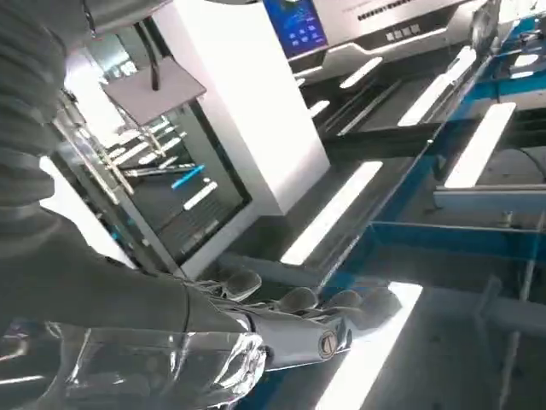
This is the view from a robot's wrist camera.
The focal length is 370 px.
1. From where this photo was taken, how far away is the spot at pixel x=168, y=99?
137.5 cm.
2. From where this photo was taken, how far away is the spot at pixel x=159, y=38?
348.3 cm.
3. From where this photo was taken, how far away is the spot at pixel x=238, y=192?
425.4 cm.
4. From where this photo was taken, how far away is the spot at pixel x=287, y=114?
393.3 cm.
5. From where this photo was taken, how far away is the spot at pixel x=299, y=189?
414.9 cm.
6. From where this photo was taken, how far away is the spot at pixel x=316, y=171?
429.2 cm.
